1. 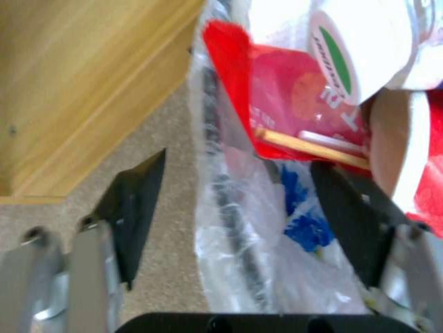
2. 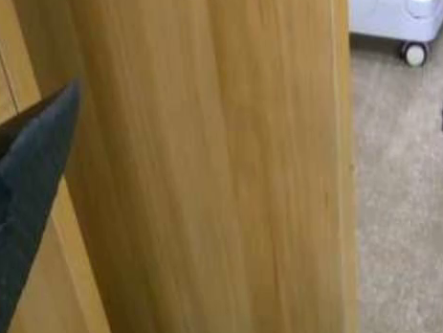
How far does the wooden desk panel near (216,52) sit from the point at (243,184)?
8.0 cm
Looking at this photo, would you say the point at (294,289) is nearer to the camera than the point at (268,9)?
Nope
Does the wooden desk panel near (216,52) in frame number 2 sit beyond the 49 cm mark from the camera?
Nope
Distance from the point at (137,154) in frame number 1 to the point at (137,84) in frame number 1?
11.5 cm
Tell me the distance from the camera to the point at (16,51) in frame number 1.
33.4 cm
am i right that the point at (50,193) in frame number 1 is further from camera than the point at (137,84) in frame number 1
Yep
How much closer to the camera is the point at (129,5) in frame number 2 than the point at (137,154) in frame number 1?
6.5 cm
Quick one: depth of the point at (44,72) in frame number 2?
42.8 cm
